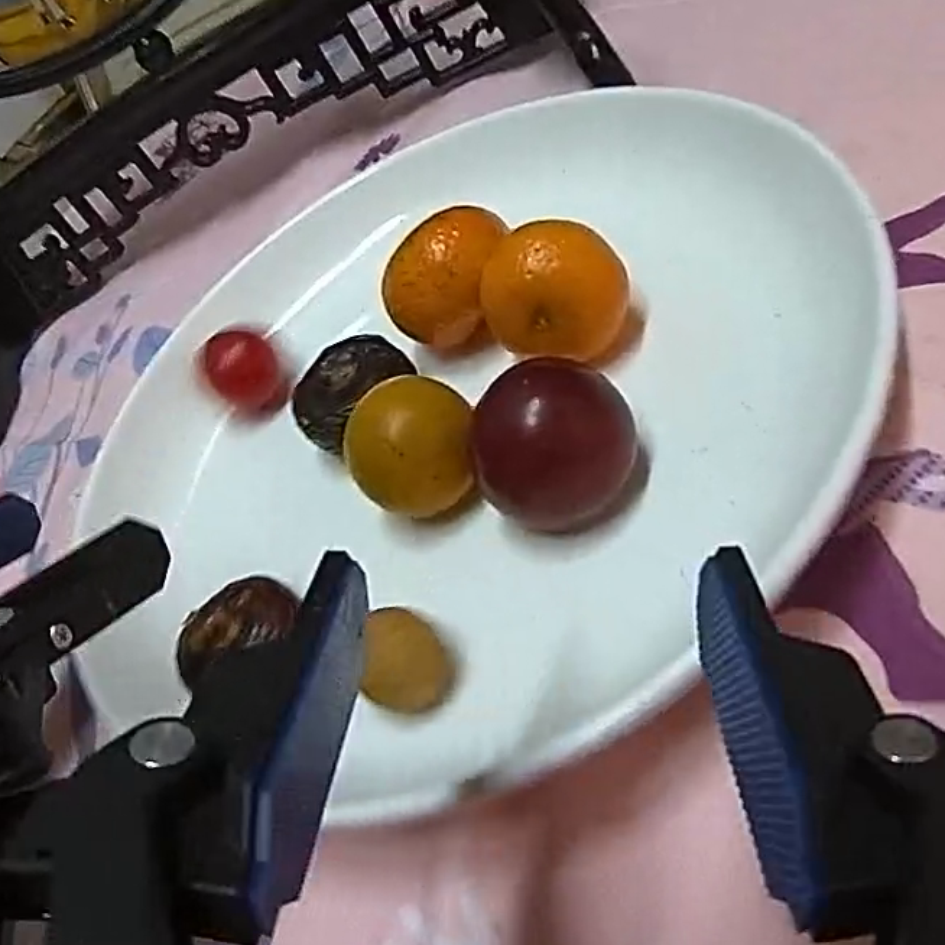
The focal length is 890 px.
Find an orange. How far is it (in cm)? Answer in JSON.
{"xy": [434, 269], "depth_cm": 25.7}
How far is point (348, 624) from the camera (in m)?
0.11
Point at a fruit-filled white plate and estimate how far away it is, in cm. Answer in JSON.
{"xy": [754, 373], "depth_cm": 22.3}
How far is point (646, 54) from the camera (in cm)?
38.1
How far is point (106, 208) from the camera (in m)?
0.44
